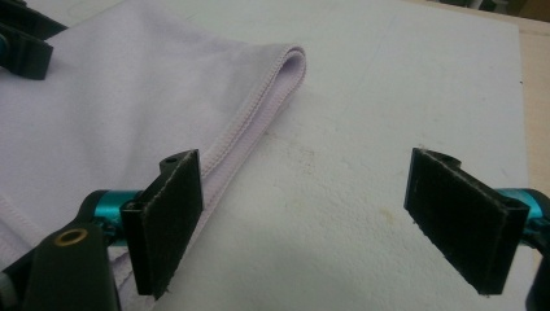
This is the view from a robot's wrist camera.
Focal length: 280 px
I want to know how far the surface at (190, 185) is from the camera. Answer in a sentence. That's 8.6 cm.
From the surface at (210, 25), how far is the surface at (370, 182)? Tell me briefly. About 24.4 cm apart.
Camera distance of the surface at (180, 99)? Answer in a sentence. That's 17.9 cm.
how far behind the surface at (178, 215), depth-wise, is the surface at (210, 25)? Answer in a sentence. It's 22.7 cm deeper.
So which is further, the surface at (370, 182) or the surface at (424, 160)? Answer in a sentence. The surface at (370, 182) is further away.
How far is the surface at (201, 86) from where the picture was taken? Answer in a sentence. I'd estimate 18.6 cm.
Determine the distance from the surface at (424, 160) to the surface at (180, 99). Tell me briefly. Looks like 14.4 cm.
